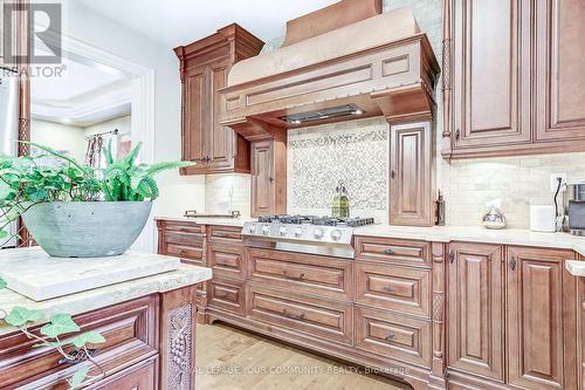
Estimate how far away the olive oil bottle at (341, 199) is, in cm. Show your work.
Edges: (341, 180), (340, 218)
Physical size ≈ 33.1 cm
Size in the image = √((341 − 340)² + (218 − 180)²) = 38 px
Focal length ≈ 310 px
Distance = focal length × physical size ÷ size in the image = 310 × 33.1 ÷ 38 = 270.0 cm
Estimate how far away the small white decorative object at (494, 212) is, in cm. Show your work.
Edges: (496, 198), (496, 229)
Physical size ≈ 21.6 cm
Size in the image = 229 − 198 = 31 px
Distance = focal length × physical size ÷ size in the image = 310 × 21.6 ÷ 31 = 216.0 cm
